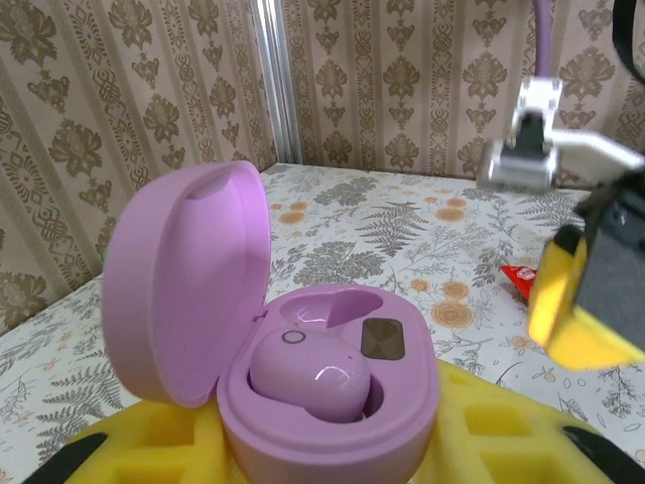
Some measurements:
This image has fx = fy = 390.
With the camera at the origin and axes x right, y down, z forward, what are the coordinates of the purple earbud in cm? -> (-0.3, 2.1, 6.4)
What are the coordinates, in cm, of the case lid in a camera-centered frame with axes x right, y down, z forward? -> (-2.7, 0.5, 7.7)
